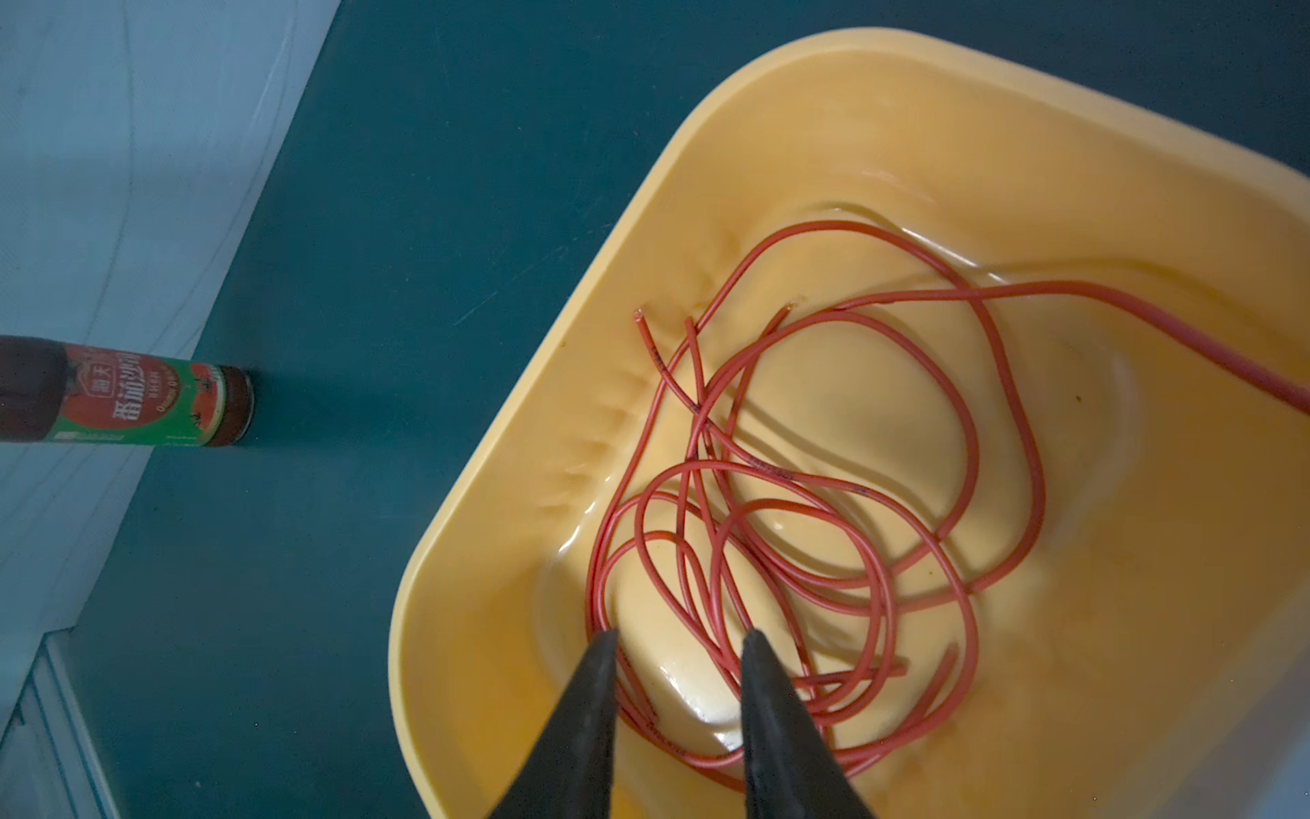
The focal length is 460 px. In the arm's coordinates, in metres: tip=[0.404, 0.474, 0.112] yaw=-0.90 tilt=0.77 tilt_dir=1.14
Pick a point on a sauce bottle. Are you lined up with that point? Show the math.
Sauce bottle: pixel (142, 396)
Spot straight below the gripper: (765, 586)
Gap right in the picture ~ -0.348 m
Gap up in the picture ~ 0.085 m
Picture right, in the arm's axes = (cos(yaw), sin(yaw)) = (cos(-0.90), sin(-0.90)) = (0.622, -0.783)
Picture up, in the arm's axes = (-sin(yaw), cos(yaw)) = (0.783, 0.622)
Move = gap right * picture right + gap up * picture up = -0.348 * (0.622, -0.783) + 0.085 * (0.783, 0.622) = (-0.150, 0.325) m
New position = tip + move = (0.404, 0.474) + (-0.150, 0.325) = (0.254, 0.799) m
Distance to move = sqrt((-0.150)**2 + 0.325**2) = 0.358 m
Lined up (within 0.02 m)? 0.358 >= 0.02, so no
